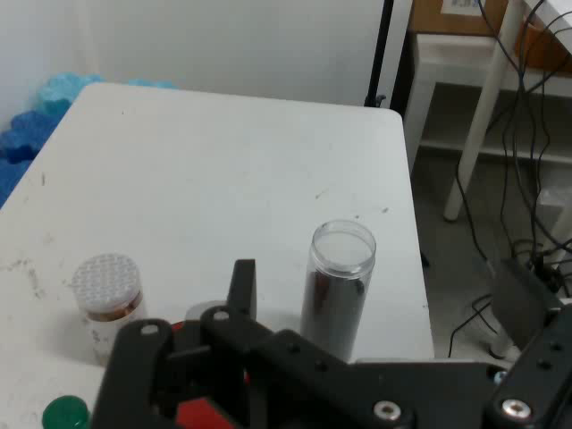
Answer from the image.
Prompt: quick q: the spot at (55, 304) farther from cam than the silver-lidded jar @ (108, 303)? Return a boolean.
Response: True

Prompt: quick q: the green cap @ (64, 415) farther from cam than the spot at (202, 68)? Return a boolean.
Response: False

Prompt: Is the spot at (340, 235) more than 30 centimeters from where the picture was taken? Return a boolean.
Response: True

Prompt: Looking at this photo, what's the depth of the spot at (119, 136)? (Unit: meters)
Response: 0.916 meters

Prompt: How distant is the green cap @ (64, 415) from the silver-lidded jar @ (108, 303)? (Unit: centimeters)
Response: 10.4 centimeters

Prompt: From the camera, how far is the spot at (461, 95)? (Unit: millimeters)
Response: 1718 millimeters

